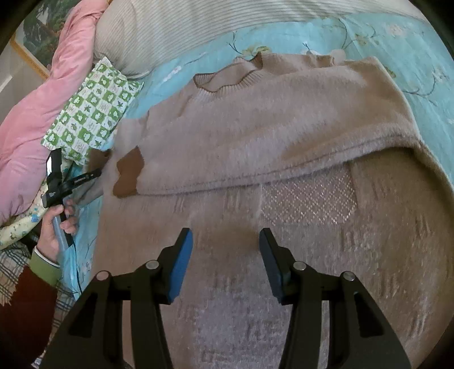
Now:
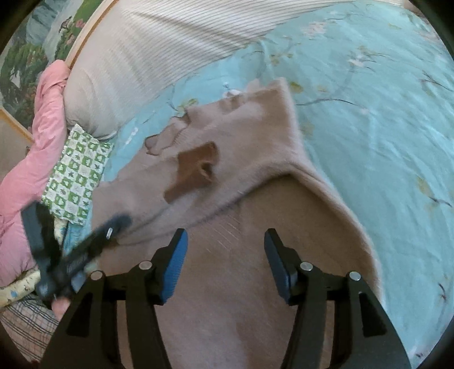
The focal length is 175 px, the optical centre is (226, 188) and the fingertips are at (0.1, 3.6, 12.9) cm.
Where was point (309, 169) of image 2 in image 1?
[429, 151]
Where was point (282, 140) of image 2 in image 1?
[400, 114]
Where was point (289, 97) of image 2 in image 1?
[390, 77]
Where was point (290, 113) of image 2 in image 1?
[399, 92]
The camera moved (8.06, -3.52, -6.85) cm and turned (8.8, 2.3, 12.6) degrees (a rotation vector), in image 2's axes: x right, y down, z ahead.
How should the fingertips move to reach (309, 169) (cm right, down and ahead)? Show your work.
Same point in image 1: (429, 151)
Lens distortion: too large to triangulate
Depth ≈ 13.7 cm
Right of the camera ≈ 7.1 cm
Down from the camera ≈ -1.6 cm
From the fingertips = (right, down, depth) − fingertips = (7.1, -1.6, 13.7) − (0.1, 3.6, 12.9) = (7.0, -5.2, 0.8) cm
Between the fingers? no
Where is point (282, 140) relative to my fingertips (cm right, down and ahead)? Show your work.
Same point in image 1: (400, 114)
Lens distortion: too large to triangulate
Depth ≈ 17.1 cm
Right of the camera ≈ 5.9 cm
Down from the camera ≈ -5.0 cm
From the fingertips = (right, down, depth) − fingertips = (5.9, -5.0, 17.1) − (0.1, 3.6, 12.9) = (5.8, -8.6, 4.2) cm
Between the fingers? no
